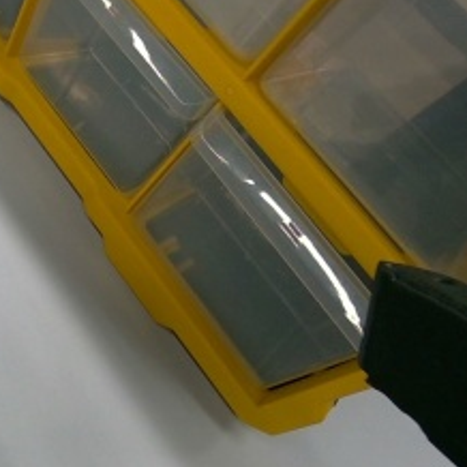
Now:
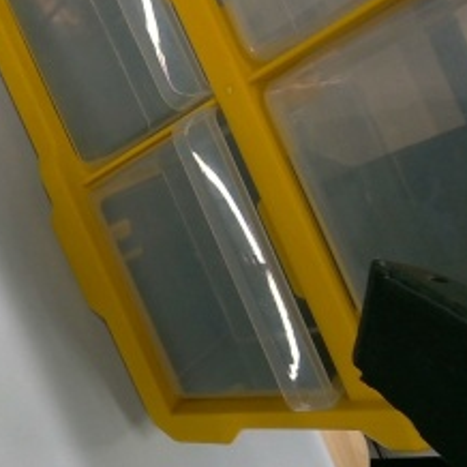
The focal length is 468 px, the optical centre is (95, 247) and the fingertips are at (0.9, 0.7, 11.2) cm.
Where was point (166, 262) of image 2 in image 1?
[216, 262]
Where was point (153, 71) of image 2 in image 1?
[164, 97]
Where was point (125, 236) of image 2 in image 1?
[175, 251]
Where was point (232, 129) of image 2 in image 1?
[241, 122]
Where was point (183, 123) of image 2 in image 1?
[198, 129]
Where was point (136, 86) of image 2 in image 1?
[152, 119]
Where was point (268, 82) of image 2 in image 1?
[262, 74]
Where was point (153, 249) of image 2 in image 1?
[203, 258]
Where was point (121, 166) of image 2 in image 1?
[154, 185]
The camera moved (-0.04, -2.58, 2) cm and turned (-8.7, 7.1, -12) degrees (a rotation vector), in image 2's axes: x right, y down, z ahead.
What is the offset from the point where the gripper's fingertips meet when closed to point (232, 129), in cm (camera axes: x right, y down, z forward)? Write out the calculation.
Match in image 1: (241, 122)
Lens distortion: small
Corrected for the turn = (241, 122) rotated by (8.7, -7.1, 12) degrees = (215, 77)
Disparity in y = 77 - 129 = -52 px
Pixels from centre = 77 - 247 = -170 px
Depth = (focal length * move down - pixels from centre * move ahead) / disparity = (468 * (-2.58) - (-170) * 2) / (-52) = (-1207.44 - (-340)) / (-52) = -867.44 / (-52) = 16.7 cm
Right of the camera = (x - centre x) * depth / focal length = (232 - 95) * 16.7 / 468 = 4.9 cm
Down from the camera = (y - centre y) * depth / focal length = (129 - 247) * 16.7 / 468 = -4.2 cm
Offset = (right, down, depth) - fingertips = (4.9, -4.2, 16.7) - (0.9, 0.7, 11.2) = (4.0, -4.9, 5.5) cm
Between the fingers? no
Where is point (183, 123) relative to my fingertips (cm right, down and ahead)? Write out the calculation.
Match in image 1: (198, 129)
Lens distortion: small
Corrected for the turn = (198, 129) rotated by (8.7, -7.1, 12) degrees = (172, 73)
Disparity in y = 73 - 123 = -50 px
Pixels from centre = 73 - 247 = -174 px
Depth = (focal length * move down - pixels from centre * move ahead) / disparity = (468 * (-2.58) - (-174) * 2) / (-50) = (-1207.44 - (-348)) / (-50) = -859.44 / (-50) = 17.2 cm
Right of the camera = (x - centre x) * depth / focal length = (183 - 95) * 17.2 / 468 = 3.2 cm
Down from the camera = (y - centre y) * depth / focal length = (123 - 247) * 17.2 / 468 = -4.6 cm
Offset = (right, down, depth) - fingertips = (3.2, -4.6, 17.2) - (0.9, 0.7, 11.2) = (2.3, -5.3, 6.0) cm
Between the fingers? no
